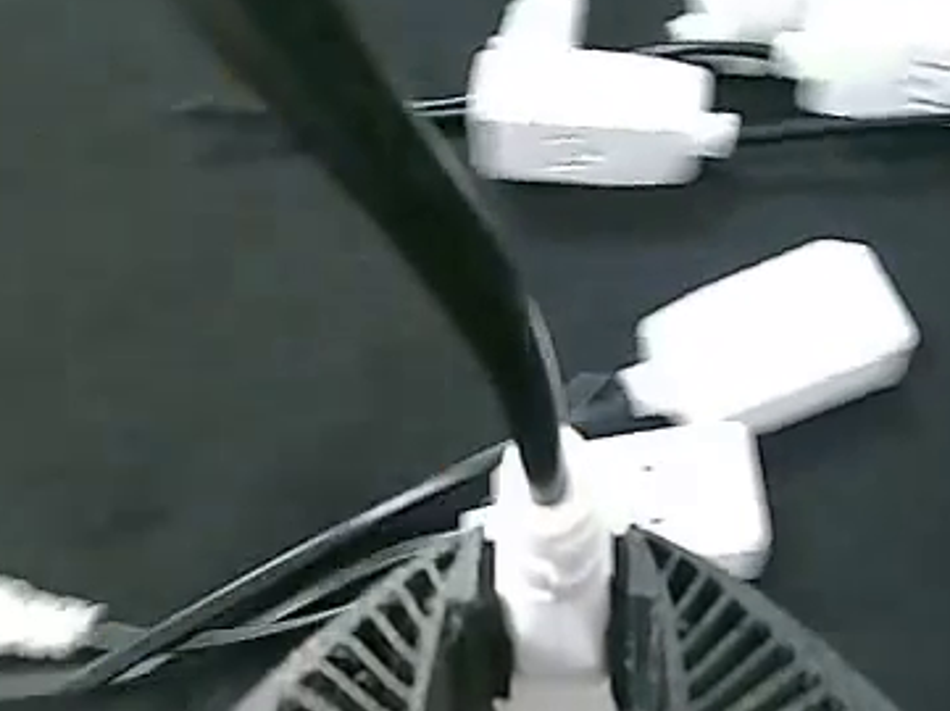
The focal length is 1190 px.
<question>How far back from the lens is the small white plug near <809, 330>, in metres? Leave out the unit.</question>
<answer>0.256</answer>
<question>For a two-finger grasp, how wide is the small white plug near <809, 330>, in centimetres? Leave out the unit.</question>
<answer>3.4</answer>
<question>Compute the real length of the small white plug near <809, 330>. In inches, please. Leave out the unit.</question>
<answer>2.4</answer>
